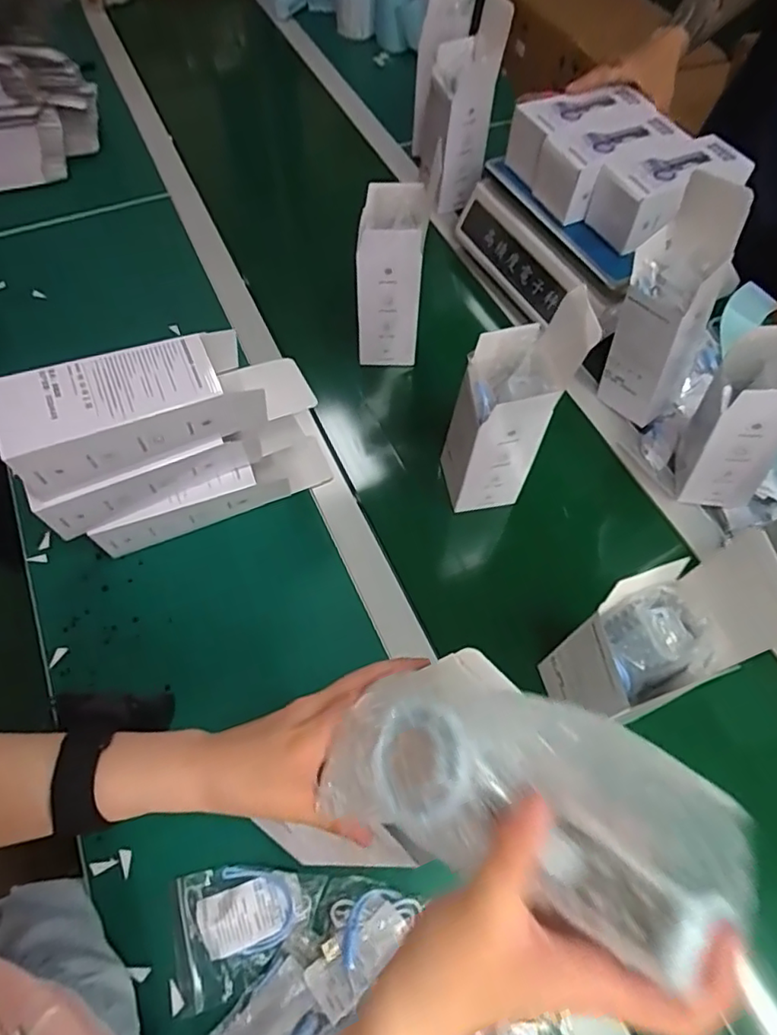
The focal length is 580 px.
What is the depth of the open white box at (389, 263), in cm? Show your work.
Edge pixels: (398, 182), (378, 366)
Real size ≈ 21.6 cm
Size in pixels = √((398 − 378)² + (366 − 182)²) = 185 px
Distance from the camera = focal length × real size ÷ size in pixels = 580 × 21.6 ÷ 185 = 67.7 cm
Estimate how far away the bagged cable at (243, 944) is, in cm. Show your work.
Edge pixels: (233, 866), (233, 1004)
Real size ≈ 10.7 cm
Size in pixels = 1004 − 866 = 138 px
Distance from the camera = focal length × real size ÷ size in pixels = 580 × 10.7 ÷ 138 = 45.0 cm
